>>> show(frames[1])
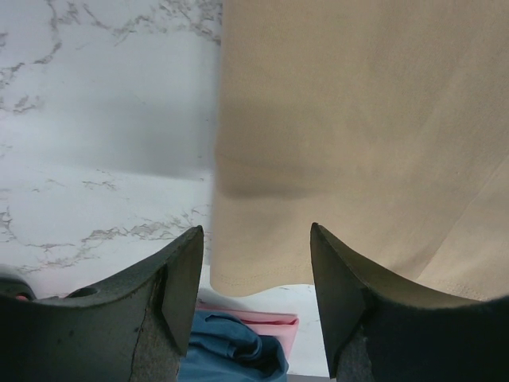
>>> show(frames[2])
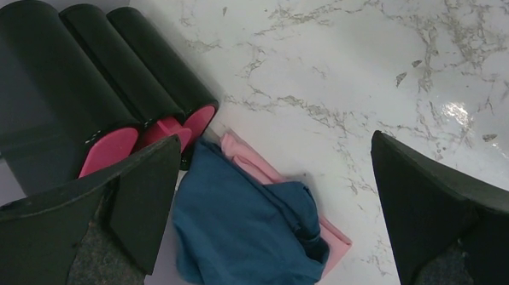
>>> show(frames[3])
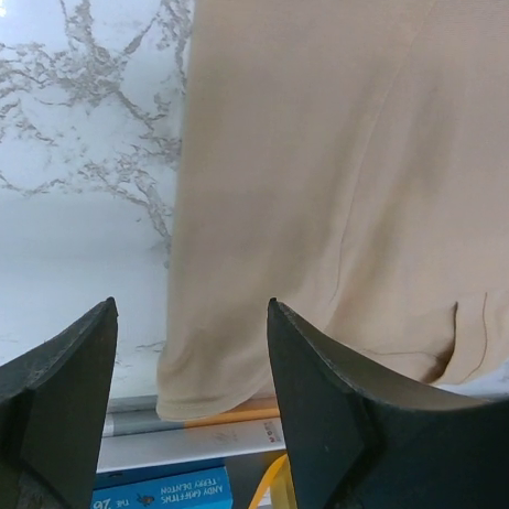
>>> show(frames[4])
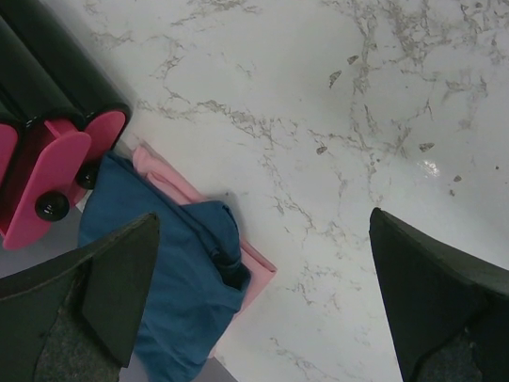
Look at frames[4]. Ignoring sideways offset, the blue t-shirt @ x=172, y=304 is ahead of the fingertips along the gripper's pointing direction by 6.6 centimeters.
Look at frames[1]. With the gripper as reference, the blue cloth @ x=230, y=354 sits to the left.
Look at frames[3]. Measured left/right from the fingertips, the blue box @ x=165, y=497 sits 1.8 centimeters left.
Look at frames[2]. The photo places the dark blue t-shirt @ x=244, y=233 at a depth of 42.2 centimeters.
